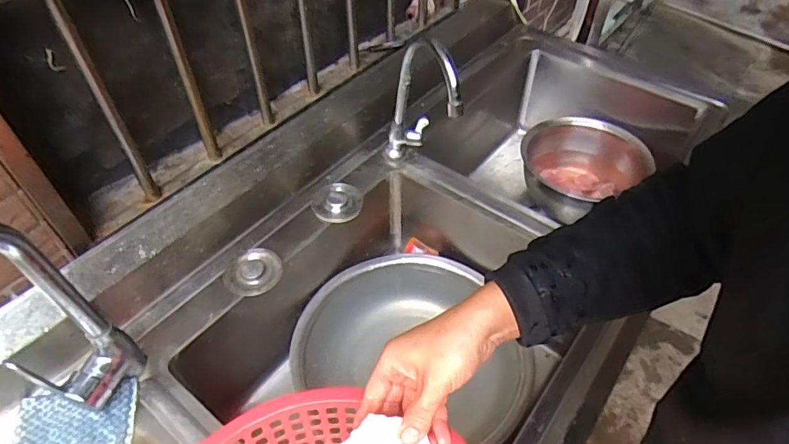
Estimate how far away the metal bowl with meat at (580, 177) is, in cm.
114.6
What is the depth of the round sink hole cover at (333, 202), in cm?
83.2
